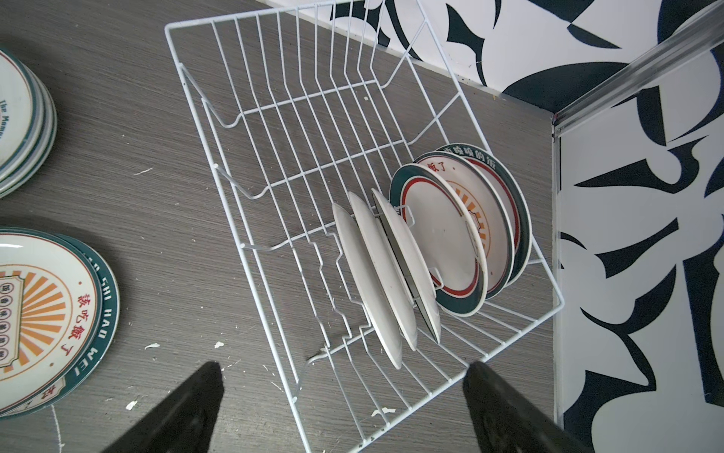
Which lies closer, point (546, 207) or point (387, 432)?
point (387, 432)

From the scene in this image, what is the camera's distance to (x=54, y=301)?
0.931ft

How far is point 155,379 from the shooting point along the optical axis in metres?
0.306

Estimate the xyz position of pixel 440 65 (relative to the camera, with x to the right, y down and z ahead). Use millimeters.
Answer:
(183, -301, 500)

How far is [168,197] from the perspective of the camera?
13.85 inches

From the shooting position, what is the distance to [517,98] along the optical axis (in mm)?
527

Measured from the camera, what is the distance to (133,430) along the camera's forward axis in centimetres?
6.7

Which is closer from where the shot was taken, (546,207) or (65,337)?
(65,337)

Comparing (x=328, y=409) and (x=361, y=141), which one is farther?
(x=361, y=141)

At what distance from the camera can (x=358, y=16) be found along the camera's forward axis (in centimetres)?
45.8

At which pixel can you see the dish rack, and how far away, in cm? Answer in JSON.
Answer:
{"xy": [298, 130], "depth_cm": 40.4}

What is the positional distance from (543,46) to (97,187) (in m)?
0.726

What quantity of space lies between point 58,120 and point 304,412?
495mm

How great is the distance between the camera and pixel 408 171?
30.9 centimetres

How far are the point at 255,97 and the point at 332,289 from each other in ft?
0.997

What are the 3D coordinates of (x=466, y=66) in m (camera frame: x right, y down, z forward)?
(0.233, -0.299, 0.498)

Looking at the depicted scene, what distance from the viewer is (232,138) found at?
15.11 inches

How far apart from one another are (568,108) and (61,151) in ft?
2.846
